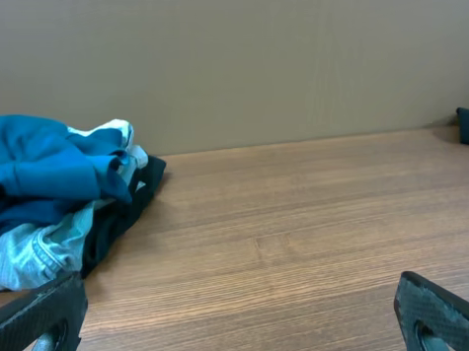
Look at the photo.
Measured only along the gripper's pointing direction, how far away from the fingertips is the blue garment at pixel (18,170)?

197mm

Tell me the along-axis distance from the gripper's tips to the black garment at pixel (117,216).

262mm

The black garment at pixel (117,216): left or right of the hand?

Left

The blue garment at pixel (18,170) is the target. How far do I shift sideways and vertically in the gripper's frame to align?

210mm to the left; 55mm down

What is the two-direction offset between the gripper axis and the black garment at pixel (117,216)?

156mm to the left; 149mm down

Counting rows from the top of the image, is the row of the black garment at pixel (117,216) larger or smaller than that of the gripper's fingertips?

Smaller

